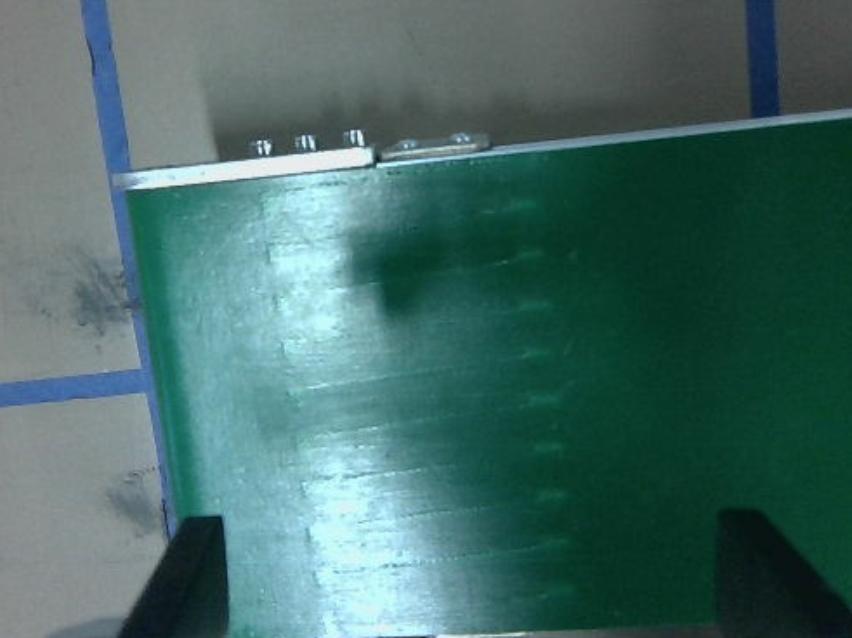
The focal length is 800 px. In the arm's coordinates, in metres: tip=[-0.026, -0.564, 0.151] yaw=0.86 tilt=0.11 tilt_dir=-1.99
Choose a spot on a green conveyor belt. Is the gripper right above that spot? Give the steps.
Green conveyor belt: pixel (472, 392)
Spot straight below the gripper: (472, 395)
Offset right in the image ~ 0.000 m
Offset up in the image ~ 0.001 m
Image right, in the arm's axes = (cos(yaw), sin(yaw)) = (cos(0.86), sin(0.86)) = (0.652, 0.758)
Image up, in the arm's axes = (-sin(yaw), cos(yaw)) = (-0.758, 0.652)
Move = offset right * image right + offset up * image up = 0.000 * (0.652, 0.758) + 0.001 * (-0.758, 0.652) = (-0.001, 0.001) m
New position = tip + move = (-0.026, -0.564) + (-0.001, 0.001) = (-0.027, -0.563) m
Length of the move = sqrt((-0.001)**2 + 0.001**2) = 0.001 m
Lined up (within 0.02 m)? 0.001 < 0.02, so yes
